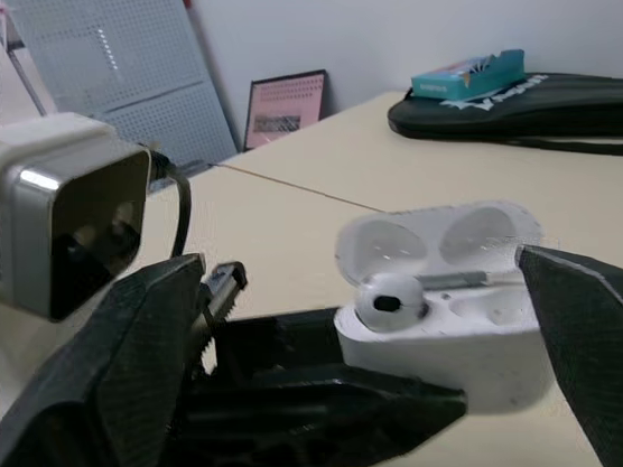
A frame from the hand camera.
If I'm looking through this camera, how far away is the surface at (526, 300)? That's 3.9 in.
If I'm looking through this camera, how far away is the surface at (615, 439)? That's 2.6 in.
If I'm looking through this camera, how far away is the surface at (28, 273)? That's 4.2 in.
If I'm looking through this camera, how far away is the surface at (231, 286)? That's 6.1 in.
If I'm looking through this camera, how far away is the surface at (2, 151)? That's 4.0 in.
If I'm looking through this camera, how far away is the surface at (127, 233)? That's 5.2 in.
